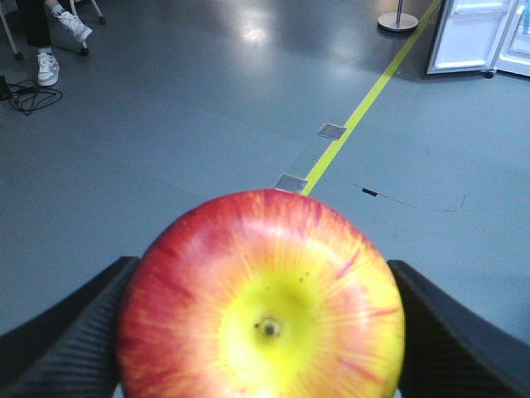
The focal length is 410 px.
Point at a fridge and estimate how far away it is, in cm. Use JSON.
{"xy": [481, 35], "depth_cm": 215.5}
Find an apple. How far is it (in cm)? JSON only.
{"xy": [262, 298], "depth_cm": 9.9}
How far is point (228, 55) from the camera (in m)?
2.684
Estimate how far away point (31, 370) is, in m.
0.070
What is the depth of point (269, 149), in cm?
196.8
